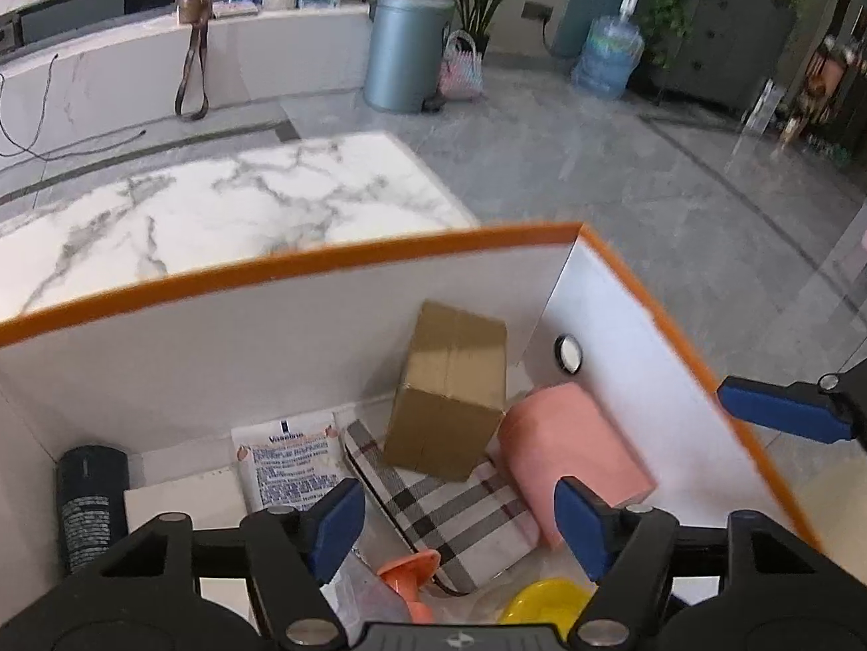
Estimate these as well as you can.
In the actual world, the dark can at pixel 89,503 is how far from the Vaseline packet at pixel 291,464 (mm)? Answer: Best guess: 108 millimeters.
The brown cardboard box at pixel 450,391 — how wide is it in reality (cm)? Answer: Around 4.4 centimeters, I'd say.
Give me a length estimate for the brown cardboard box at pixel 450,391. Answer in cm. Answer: It measures roughly 8.1 centimeters.
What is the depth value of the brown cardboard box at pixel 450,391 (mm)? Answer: About 201 millimeters from the camera.
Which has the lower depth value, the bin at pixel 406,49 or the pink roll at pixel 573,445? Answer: The pink roll is in front.
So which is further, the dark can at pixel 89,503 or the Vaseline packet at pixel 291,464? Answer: The Vaseline packet is further away.
